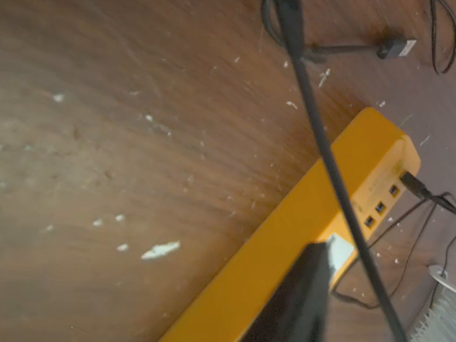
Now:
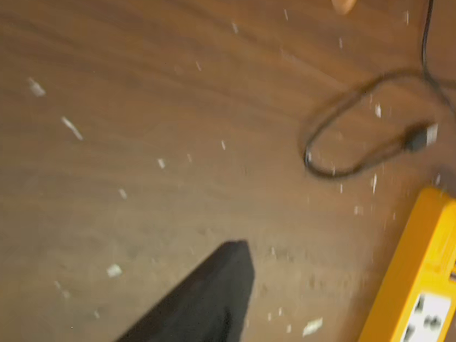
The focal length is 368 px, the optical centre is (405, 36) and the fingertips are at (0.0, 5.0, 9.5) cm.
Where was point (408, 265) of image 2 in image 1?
[327, 195]
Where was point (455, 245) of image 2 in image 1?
[386, 186]
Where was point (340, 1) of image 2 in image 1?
out of view
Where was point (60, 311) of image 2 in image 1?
out of view
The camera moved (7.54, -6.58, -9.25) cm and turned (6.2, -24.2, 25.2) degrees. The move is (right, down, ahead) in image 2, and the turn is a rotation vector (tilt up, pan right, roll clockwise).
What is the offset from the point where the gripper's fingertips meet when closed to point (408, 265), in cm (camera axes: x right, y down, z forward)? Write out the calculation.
Match in image 1: (327, 195)
Lens distortion: small
With the camera's turn undone = (327, 195) rotated by (-6.2, 24.2, -25.2) degrees = (573, 236)
Disparity in x = 573 - 408 = 165 px
Pixels from centre = 573 - 405 = 168 px
Depth = (focal length · move right - pixels from centre · move ahead) / disparity = (368 · 7.54 - 168 · (-9.25)) / 165 = (2774.72 - (-1554)) / 165 = 4328.72 / 165 = 26.2 cm
Right of the camera ≈ 0.2 cm
Down from the camera ≈ 15.2 cm
Offset = (right, down, depth) - fingertips = (0.2, 15.2, 26.2) - (0.0, 5.0, 9.5) = (0.2, 10.2, 16.7) cm
Between the fingers? no
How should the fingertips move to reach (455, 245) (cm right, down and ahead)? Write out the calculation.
Match in image 1: (386, 186)
Lens distortion: small
With the camera's turn undone = (386, 186) rotated by (-6.2, 24.2, -25.2) degrees = (637, 210)
Disparity in x = 637 - 455 = 182 px
Pixels from centre = 637 - 405 = 232 px
Depth = (focal length · move right - pixels from centre · move ahead) / disparity = (368 · 7.54 - 232 · (-9.25)) / 182 = (2774.72 - (-2146)) / 182 = 4920.72 / 182 = 27.0 cm
Right of the camera ≈ 3.7 cm
Down from the camera ≈ 14.3 cm
Offset = (right, down, depth) - fingertips = (3.7, 14.3, 27.0) - (0.0, 5.0, 9.5) = (3.7, 9.3, 17.5) cm
Between the fingers? no
